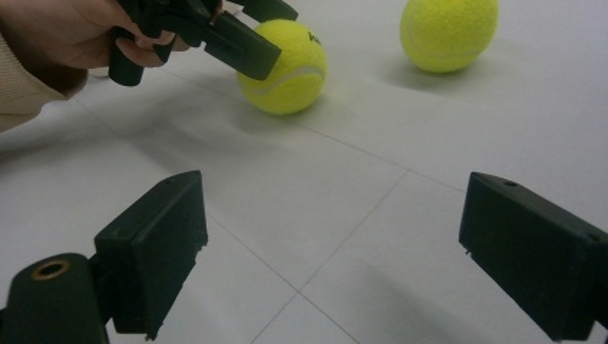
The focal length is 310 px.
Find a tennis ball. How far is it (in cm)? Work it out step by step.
Pixel: (281, 95)
Opposite edges: (267, 112), (302, 24)
Size in pixels = sqrt((302 - 267)^2 + (112 - 24)^2) = 95 px
True size: about 6.4 cm
Depth = focal length * true size / size in pixels = 310 * 6.4 / 95 = 20.9 cm
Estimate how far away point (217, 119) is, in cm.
25.9
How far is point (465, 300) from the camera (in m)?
0.124
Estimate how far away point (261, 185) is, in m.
0.193
